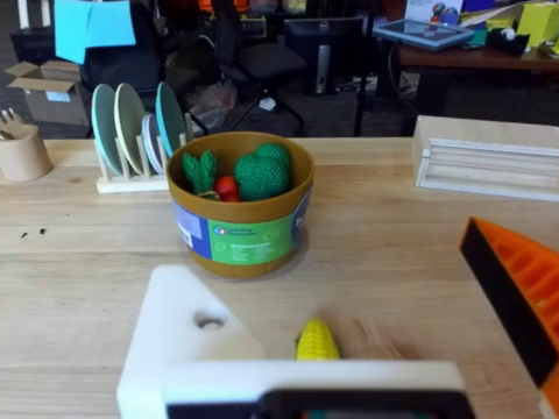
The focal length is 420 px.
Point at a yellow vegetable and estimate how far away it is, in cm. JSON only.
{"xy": [318, 341], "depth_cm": 31.7}
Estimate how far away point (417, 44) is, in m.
1.460
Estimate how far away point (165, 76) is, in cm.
218.7
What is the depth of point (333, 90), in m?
3.359
